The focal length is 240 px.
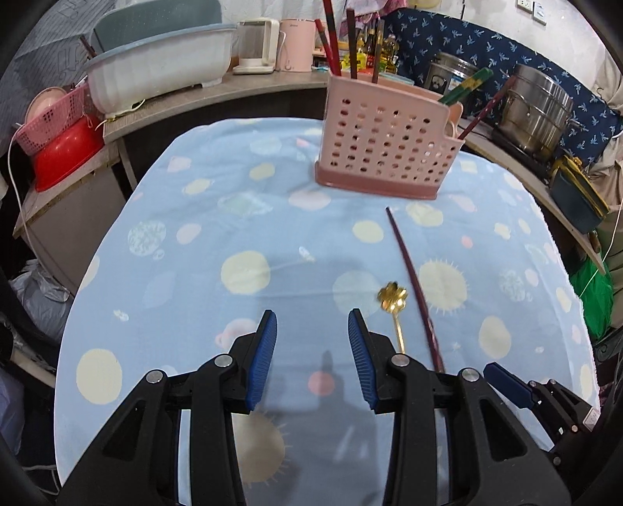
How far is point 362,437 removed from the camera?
131mm

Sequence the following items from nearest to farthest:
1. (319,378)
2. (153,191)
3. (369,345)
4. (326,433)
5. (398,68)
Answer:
(369,345) < (326,433) < (319,378) < (153,191) < (398,68)

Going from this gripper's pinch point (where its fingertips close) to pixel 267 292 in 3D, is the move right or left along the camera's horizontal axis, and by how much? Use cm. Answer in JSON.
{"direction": "left", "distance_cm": 3.7}

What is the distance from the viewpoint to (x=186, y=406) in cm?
6.2

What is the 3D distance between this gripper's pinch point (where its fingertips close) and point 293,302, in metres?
0.069

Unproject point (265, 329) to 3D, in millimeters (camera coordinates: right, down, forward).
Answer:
(-20, 34, 101)

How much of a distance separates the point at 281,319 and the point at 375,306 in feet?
0.272

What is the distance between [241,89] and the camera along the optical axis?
18.08 inches

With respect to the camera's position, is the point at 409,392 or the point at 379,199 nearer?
the point at 409,392

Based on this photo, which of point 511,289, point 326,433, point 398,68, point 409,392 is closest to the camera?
point 409,392

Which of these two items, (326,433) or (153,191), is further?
(153,191)

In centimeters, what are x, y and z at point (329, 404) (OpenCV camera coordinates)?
(1.3, 10.9, 14.7)

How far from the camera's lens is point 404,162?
0.271 meters

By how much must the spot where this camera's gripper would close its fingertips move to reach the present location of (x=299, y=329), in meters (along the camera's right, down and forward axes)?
(-0.010, 0.026, 0.053)

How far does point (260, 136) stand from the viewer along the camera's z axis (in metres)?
0.357

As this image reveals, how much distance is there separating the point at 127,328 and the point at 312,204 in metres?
0.236

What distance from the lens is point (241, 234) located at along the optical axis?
0.780ft

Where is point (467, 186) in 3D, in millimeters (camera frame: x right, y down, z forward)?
(276, -118, 349)

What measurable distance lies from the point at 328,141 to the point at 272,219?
4.51 inches

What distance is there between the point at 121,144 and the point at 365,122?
1.651 feet

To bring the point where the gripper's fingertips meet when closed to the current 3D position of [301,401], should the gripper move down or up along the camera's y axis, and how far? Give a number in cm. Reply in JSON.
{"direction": "down", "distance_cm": 7.1}

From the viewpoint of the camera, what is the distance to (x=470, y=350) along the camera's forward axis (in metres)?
0.177

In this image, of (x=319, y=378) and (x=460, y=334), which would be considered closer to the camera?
(x=319, y=378)

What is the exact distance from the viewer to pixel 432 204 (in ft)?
0.997

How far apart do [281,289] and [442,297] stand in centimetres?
15.8

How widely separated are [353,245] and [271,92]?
1.923ft

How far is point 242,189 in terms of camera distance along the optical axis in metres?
0.282
